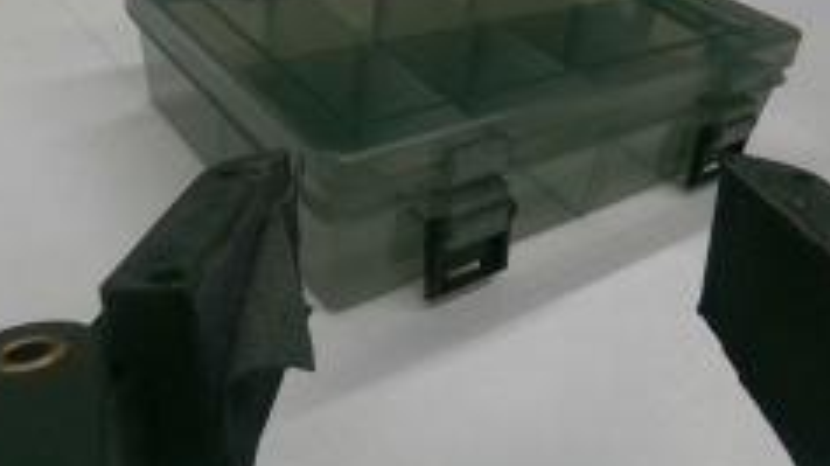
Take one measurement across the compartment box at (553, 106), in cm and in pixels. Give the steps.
True span ≈ 20.6 cm
Endpoints: (186, 139), (776, 87)
Apparent span = √((776 - 186)² + (139 - 87)²) = 592 px
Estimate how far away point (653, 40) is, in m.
0.305
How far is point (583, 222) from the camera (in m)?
0.254
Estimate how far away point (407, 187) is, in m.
0.186
